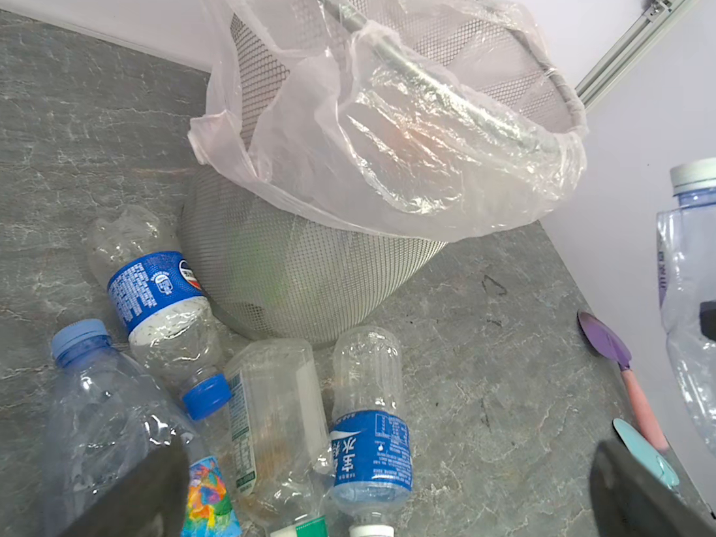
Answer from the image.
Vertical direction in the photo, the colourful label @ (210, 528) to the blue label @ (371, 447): up.
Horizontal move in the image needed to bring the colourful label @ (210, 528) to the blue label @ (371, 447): right.
